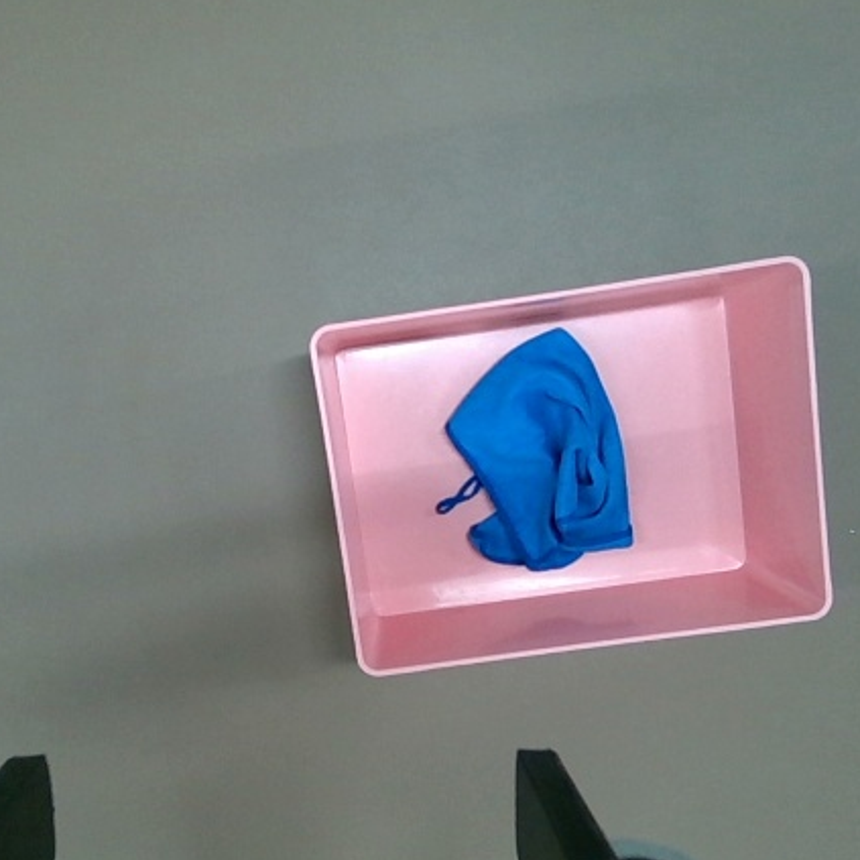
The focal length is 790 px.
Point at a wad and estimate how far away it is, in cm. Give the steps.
Position in the image: (543, 454)
Opposite edges: (495, 364), (559, 568)
Apparent span = √((559 − 495)² + (568 − 364)²) = 214 px
True span ≈ 16.4 cm
Distance from the camera = focal length × true span ÷ apparent span = 790 × 16.4 ÷ 214 = 60.5 cm
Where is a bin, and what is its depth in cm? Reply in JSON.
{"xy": [576, 641], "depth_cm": 54.9}
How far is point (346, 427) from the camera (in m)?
0.625
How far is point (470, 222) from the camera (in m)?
0.597
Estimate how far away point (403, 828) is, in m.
0.664
